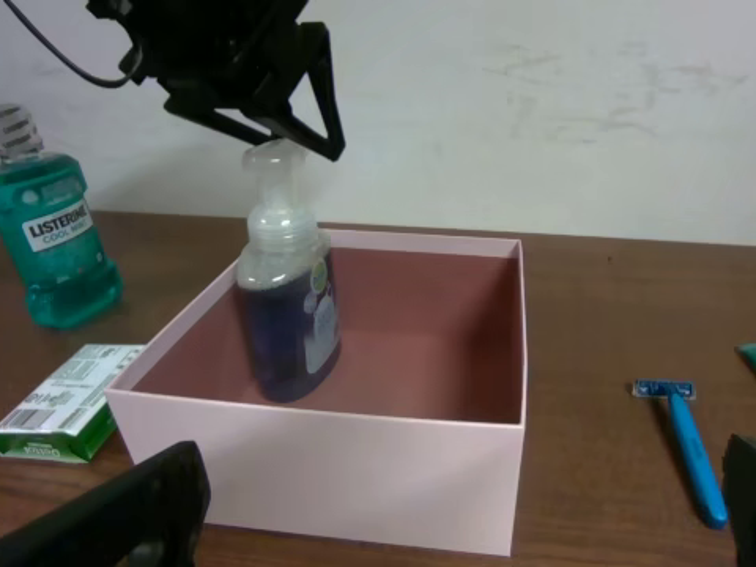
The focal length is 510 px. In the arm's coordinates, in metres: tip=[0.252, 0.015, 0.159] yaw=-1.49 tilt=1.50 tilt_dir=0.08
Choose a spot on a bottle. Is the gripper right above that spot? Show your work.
Bottle: at (27, 191)
Going straight down, the gripper lands: below the image
Gap right in the image ≈ -0.325 m
Gap up in the image ≈ 0.302 m
Image right, in the arm's axes = (cos(yaw), sin(yaw)) = (cos(-1.49), sin(-1.49)) = (0.081, -0.997)
Image up, in the arm's axes = (-sin(yaw), cos(yaw)) = (0.997, 0.081)
Move = gap right × image right + gap up × image up = -0.325 × (0.081, -0.997) + 0.302 × (0.997, 0.081) = (0.275, 0.348) m
Goal = tip + move = (0.252, 0.015) + (0.275, 0.348) = (0.527, 0.363) m
Length of the move = √(0.275² + 0.348²) = 0.444 m
Lined up (within 0.02 m)? 0.444 ≥ 0.02, so no
